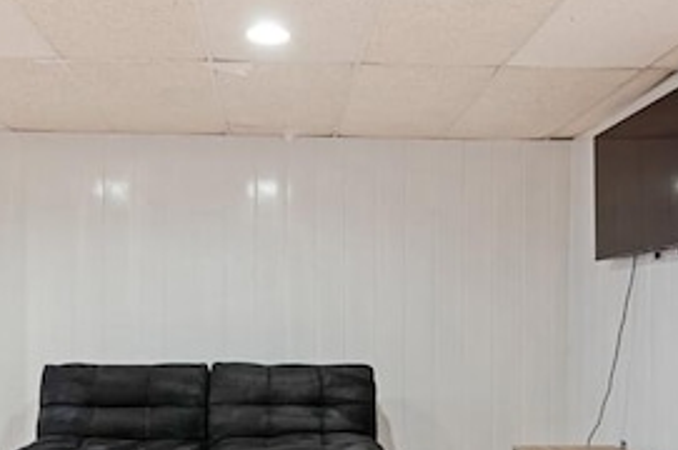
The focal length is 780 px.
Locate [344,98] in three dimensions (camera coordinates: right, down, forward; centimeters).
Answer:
(2, -63, 416)

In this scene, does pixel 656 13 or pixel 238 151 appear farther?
pixel 238 151

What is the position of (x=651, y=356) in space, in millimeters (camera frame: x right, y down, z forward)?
(1555, 665, 3904)

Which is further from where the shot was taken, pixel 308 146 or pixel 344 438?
pixel 308 146

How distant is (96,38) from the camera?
10.8 feet

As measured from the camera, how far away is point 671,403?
367cm

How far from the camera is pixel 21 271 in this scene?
188 inches

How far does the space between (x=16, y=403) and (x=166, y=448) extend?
1320mm

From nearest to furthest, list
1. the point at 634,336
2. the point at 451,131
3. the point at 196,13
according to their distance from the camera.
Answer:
1. the point at 196,13
2. the point at 634,336
3. the point at 451,131

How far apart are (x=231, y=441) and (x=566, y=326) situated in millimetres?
2253

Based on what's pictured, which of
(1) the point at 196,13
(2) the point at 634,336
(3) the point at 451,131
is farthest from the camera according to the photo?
(3) the point at 451,131

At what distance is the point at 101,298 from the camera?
15.7 ft

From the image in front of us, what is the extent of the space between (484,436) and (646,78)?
7.47ft

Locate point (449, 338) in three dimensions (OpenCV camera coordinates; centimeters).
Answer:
(69, 73, 489)

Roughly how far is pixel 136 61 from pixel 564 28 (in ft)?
5.94

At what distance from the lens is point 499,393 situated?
4866 millimetres

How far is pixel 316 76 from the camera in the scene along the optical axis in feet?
12.5

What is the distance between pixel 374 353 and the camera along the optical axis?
4835 millimetres

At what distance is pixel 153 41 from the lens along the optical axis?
3.33 meters

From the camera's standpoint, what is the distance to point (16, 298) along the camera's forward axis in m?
4.74

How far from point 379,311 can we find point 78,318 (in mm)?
1865

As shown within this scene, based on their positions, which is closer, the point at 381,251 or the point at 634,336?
the point at 634,336

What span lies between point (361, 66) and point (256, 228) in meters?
1.57
